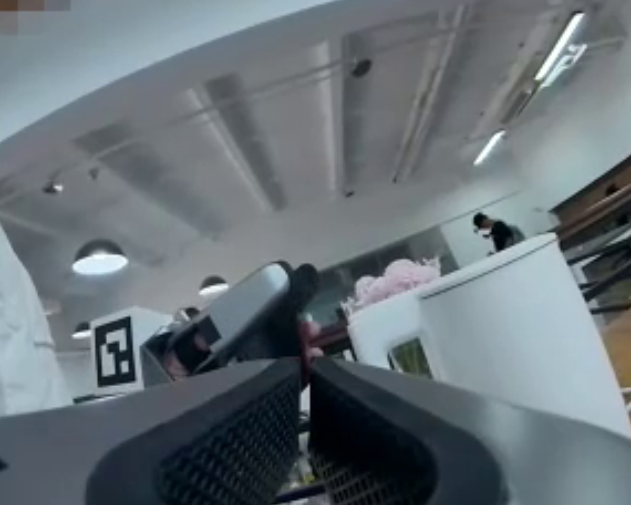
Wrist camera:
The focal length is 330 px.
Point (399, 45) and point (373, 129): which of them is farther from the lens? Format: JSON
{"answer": "point (373, 129)"}

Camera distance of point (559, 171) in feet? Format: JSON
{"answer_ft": 17}

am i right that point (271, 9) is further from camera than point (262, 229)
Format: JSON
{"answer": false}

